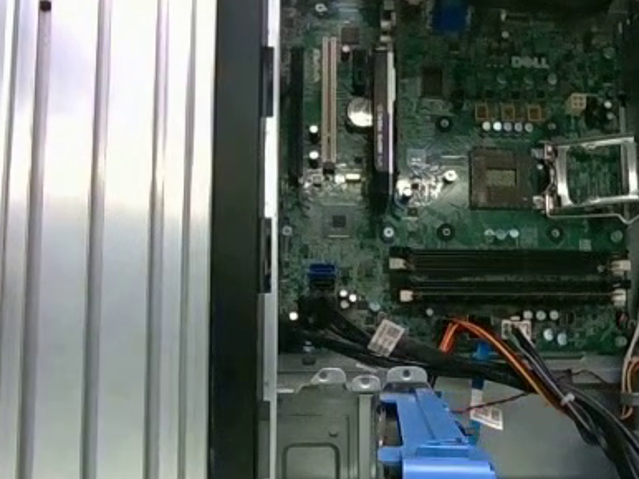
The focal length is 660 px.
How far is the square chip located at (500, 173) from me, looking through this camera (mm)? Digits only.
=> 447
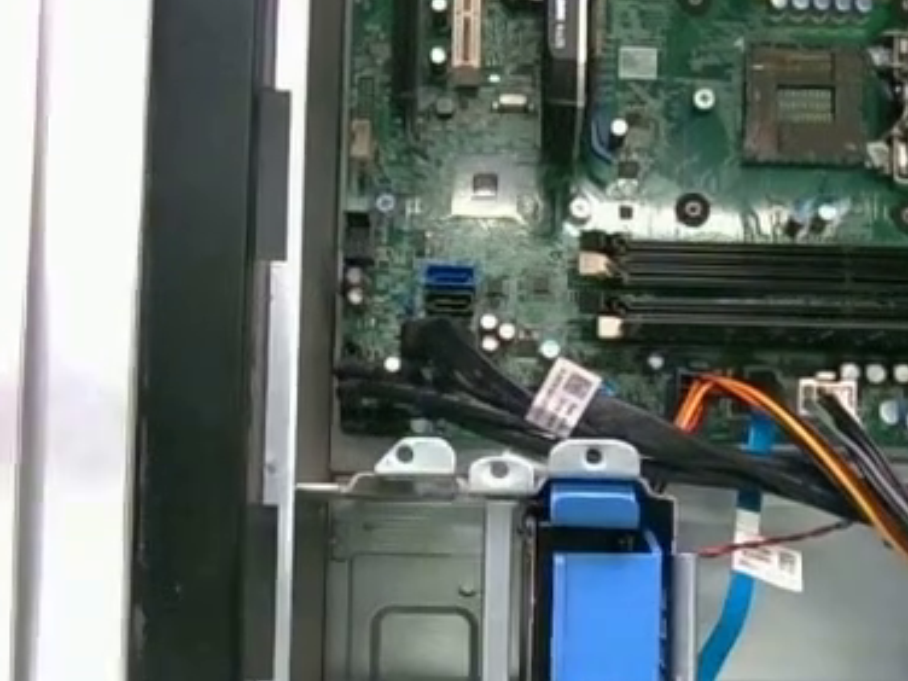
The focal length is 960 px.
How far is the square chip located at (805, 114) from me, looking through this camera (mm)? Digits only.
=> 330
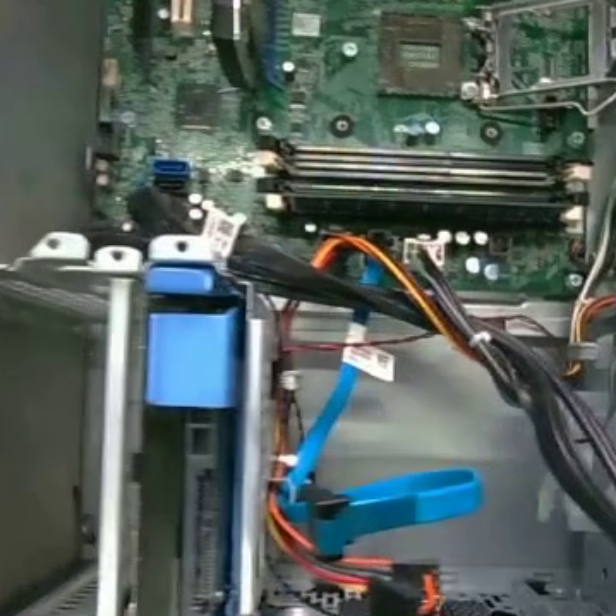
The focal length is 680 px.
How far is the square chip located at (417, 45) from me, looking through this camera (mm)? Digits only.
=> 341
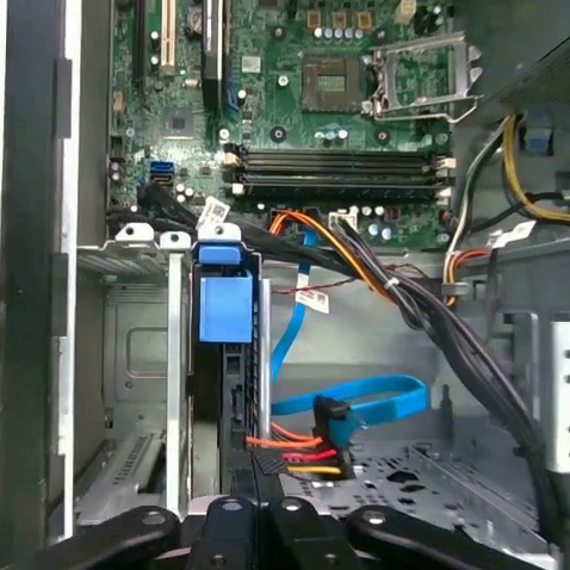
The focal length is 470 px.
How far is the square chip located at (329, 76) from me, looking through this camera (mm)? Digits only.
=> 339
